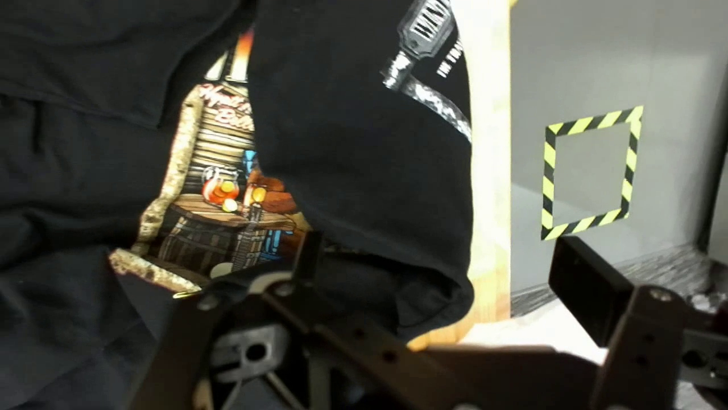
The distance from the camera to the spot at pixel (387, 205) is 0.276 m.
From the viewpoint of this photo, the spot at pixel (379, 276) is 0.285 m away.
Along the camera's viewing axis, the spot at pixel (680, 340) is 0.091 m out.
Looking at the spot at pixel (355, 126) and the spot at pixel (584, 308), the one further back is the spot at pixel (355, 126).
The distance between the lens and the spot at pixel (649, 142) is 1.908 m.
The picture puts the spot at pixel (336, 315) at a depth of 0.096 m.
